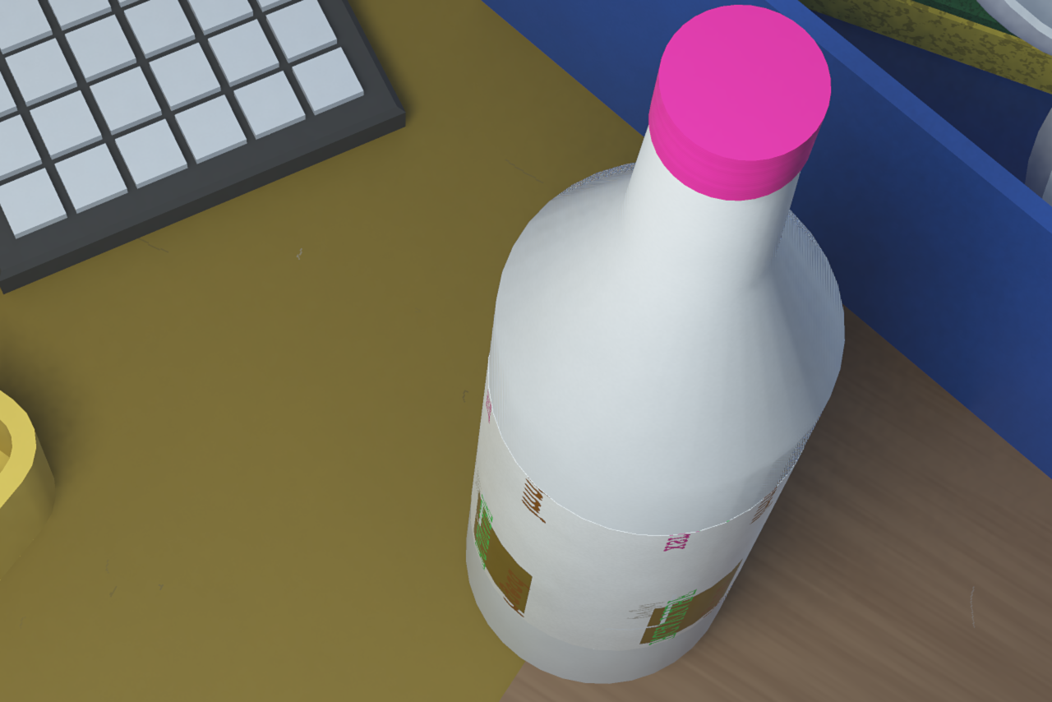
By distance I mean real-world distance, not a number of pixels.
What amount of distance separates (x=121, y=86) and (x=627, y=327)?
28.9 cm

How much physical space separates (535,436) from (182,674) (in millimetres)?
200

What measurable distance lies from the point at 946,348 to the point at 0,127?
0.929 ft

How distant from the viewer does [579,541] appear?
1.885 feet

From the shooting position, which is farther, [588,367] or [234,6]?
[234,6]

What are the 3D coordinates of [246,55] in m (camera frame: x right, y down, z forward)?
(-0.083, -0.088, 0.742)

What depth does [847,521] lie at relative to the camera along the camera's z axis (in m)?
0.719

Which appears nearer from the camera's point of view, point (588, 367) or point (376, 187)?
point (588, 367)

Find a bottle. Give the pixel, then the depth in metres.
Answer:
(657, 364), 0.498 metres

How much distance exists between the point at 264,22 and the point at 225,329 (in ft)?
0.313

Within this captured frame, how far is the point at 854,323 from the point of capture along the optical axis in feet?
2.430

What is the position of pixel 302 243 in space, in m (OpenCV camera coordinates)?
(-0.067, -0.032, 0.740)

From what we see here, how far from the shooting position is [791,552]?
2.345 ft

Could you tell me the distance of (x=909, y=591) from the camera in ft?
2.339

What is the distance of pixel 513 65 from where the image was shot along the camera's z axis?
2.509 feet

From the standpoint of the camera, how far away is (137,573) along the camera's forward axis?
2.305 ft

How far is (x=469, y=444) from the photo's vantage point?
2.367ft

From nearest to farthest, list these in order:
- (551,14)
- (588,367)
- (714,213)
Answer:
(714,213)
(588,367)
(551,14)
